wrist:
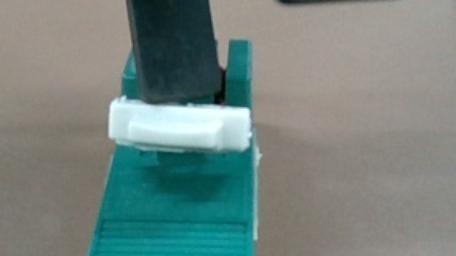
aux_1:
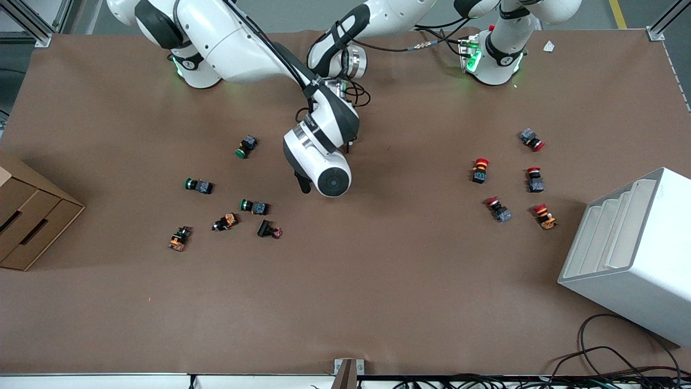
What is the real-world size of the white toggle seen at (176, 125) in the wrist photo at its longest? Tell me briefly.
My estimate is 4 cm.
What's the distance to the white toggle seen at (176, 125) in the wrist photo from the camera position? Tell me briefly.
17 cm from the camera.
